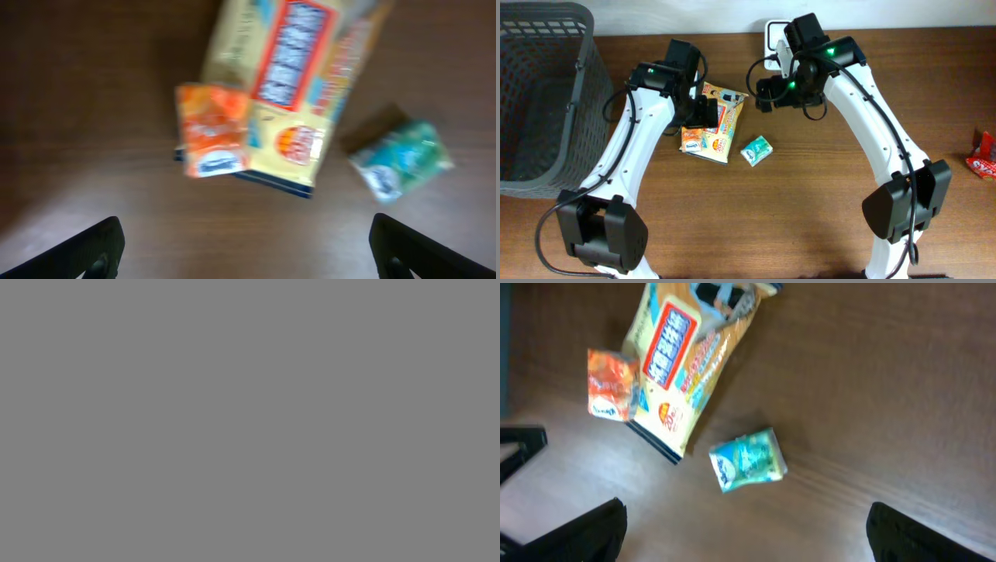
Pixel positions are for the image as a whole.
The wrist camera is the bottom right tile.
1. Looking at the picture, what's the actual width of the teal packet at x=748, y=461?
5.1 centimeters
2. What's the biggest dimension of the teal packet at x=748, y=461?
7.5 centimeters
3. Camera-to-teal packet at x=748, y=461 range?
26.2 centimeters
